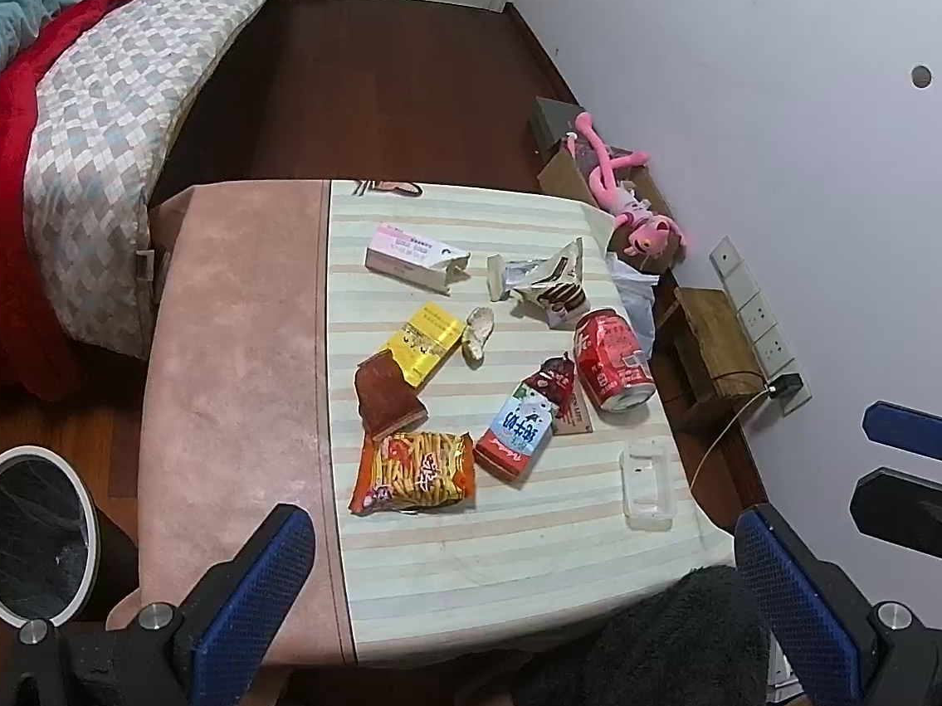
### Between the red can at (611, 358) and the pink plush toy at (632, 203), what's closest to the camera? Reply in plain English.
Looking at the red can at (611, 358) and the pink plush toy at (632, 203), what sits nearer the lens is the red can.

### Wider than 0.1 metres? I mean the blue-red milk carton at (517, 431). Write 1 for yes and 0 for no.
0

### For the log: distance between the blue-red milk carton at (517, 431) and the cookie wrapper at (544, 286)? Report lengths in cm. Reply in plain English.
A string stretched from the blue-red milk carton at (517, 431) to the cookie wrapper at (544, 286) would measure 18.3 centimetres.

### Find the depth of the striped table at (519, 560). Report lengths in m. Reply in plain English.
The striped table at (519, 560) has a depth from the camera of 0.451 metres.

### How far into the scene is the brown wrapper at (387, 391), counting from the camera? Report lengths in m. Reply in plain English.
The camera sees the brown wrapper at (387, 391) at a depth of 0.464 metres.

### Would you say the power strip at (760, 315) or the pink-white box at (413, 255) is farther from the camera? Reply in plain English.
Of the power strip at (760, 315) and the pink-white box at (413, 255), the more distant from the viewpoint is the power strip.

